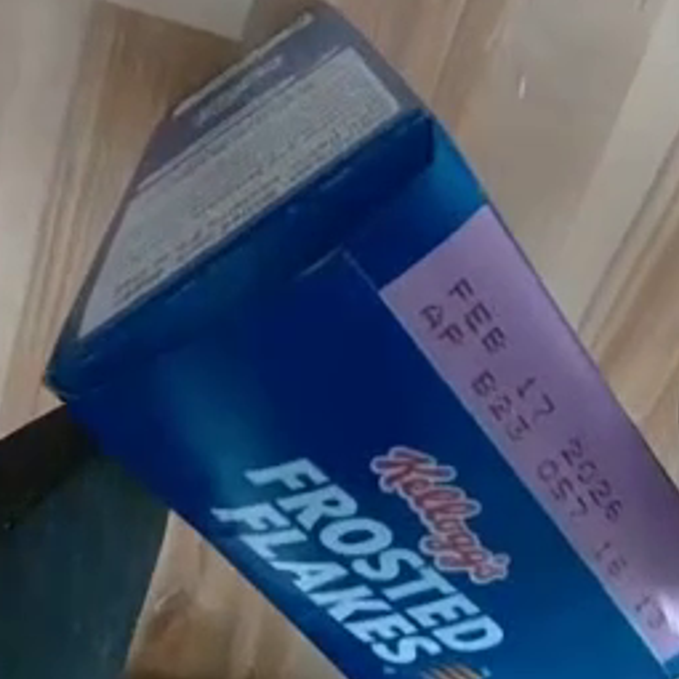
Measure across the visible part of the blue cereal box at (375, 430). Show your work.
Physical span ≈ 3.9 cm
Edge pixels: (213, 547), (553, 304)
Span in pixels = √((553 - 213)² + (547 - 304)²) = 418 px
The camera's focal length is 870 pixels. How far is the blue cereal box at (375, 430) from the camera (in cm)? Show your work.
Distance from the camera = focal length × physical span / span in pixels = 870 × 3.9 / 418 = 8.1 cm
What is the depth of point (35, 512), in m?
0.07
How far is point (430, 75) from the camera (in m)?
0.20
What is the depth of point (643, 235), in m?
0.21
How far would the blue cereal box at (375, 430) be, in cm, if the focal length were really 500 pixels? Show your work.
Distance from the camera = focal length × physical span / span in pixels = 500 × 3.9 / 418 = 4.7 cm
